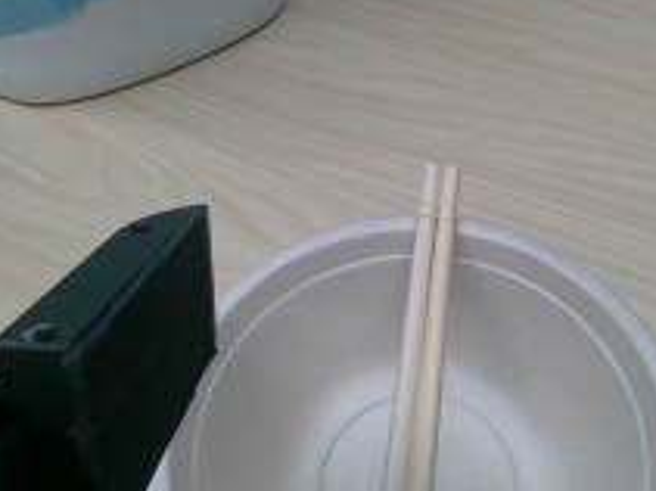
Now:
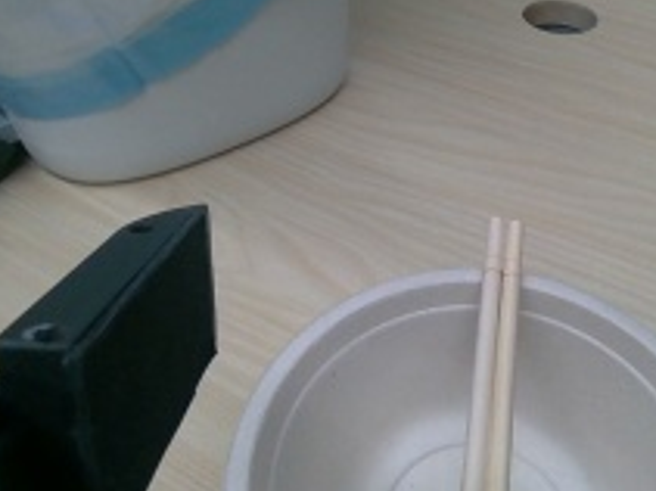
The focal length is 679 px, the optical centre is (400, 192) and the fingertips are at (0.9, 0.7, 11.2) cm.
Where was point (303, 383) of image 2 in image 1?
[231, 340]
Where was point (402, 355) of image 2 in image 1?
[336, 308]
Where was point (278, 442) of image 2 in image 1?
[205, 401]
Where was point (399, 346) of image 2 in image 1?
[332, 299]
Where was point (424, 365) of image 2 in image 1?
[362, 316]
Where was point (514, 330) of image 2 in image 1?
[448, 278]
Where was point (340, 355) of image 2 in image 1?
[271, 309]
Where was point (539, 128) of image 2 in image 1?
[485, 77]
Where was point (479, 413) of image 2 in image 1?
[409, 365]
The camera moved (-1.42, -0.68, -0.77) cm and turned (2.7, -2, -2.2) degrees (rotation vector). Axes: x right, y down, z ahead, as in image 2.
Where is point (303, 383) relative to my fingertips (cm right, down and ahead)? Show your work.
Match in image 1: (231, 340)
Lens distortion: small
Without the rotation = (231, 340) rotated by (-2.7, 2, 2.2) degrees = (248, 366)
Disparity in x = 248 - 303 = -55 px
Pixels from centre = 248 - 400 = -152 px
Depth = (focal length * move right - pixels from centre * move ahead) / disparity = (679 * (-1.42) - (-152) * (-0.77)) / (-55) = (-964.18 - 117.04) / (-55) = -1081.22 / (-55) = 19.7 cm
Right of the camera = (x - centre x) * depth / focal length = (303 - 400) * 19.7 / 679 = -2.8 cm
Down from the camera = (y - centre y) * depth / focal length = (383 - 192) * 19.7 / 679 = 5.5 cm
Offset = (right, down, depth) - fingertips = (-2.8, 5.5, 19.7) - (0.9, 0.7, 11.2) = (-3.7, 4.8, 8.5) cm
Would the fingertips close on that exact spot? no
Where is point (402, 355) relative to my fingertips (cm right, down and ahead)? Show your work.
Match in image 1: (336, 308)
Lens distortion: small
Without the rotation = (336, 308) rotated by (-2.7, 2, 2.2) degrees = (354, 339)
Disparity in x = 354 - 402 = -48 px
Pixels from centre = 354 - 400 = -46 px
Depth = (focal length * move right - pixels from centre * move ahead) / disparity = (679 * (-1.42) - (-46) * (-0.77)) / (-48) = (-964.18 - 35.42) / (-48) = -999.6 / (-48) = 20.8 cm
Right of the camera = (x - centre x) * depth / focal length = (402 - 400) * 20.8 / 679 = 0.1 cm
Down from the camera = (y - centre y) * depth / focal length = (355 - 192) * 20.8 / 679 = 5.0 cm
Offset = (right, down, depth) - fingertips = (0.1, 5.0, 20.8) - (0.9, 0.7, 11.2) = (-0.8, 4.3, 9.6) cm
Would the fingertips close on that exact spot? no
